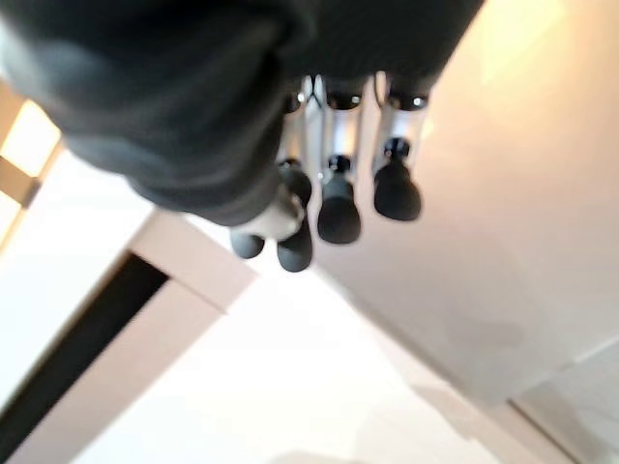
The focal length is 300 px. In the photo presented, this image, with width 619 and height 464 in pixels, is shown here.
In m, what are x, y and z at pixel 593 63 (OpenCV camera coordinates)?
(0.175, -0.108, 0.175)

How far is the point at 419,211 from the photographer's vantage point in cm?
12.8

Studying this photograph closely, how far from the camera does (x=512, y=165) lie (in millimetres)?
198

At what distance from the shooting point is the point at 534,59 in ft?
0.595

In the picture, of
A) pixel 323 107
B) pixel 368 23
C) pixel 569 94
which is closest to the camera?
pixel 368 23

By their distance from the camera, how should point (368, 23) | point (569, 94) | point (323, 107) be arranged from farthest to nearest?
point (569, 94) > point (323, 107) > point (368, 23)

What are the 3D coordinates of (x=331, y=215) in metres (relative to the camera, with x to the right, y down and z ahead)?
(0.016, -0.014, 0.132)

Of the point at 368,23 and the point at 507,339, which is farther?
the point at 507,339

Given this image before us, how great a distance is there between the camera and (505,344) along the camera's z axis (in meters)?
0.230

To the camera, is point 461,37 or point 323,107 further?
point 323,107

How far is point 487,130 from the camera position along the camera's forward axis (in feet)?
0.639

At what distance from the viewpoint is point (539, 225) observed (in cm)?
20.6

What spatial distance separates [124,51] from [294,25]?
29 millimetres

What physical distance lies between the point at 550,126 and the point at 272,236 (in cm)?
19.7

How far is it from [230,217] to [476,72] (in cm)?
19.6

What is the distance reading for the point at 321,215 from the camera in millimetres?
132

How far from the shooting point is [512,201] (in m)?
0.204

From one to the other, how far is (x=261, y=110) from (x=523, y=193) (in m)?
0.215

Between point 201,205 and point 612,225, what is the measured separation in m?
0.263

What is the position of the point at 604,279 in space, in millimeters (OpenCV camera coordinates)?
(213, 23, 208)

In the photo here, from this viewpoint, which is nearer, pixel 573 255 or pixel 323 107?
pixel 323 107

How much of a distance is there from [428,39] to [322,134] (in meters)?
0.073

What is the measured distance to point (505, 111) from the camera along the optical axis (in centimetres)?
19.1
